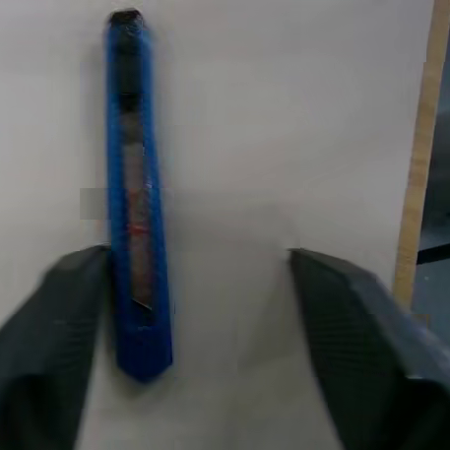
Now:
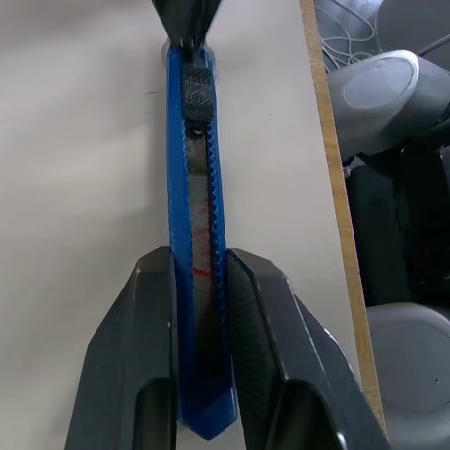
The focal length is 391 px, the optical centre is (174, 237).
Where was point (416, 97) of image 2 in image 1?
out of view
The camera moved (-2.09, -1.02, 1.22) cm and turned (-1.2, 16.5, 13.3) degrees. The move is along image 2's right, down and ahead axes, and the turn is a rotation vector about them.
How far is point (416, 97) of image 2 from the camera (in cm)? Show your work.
Same point in image 1: out of view, so can't triangulate
Depth by eye: about 32.3 cm
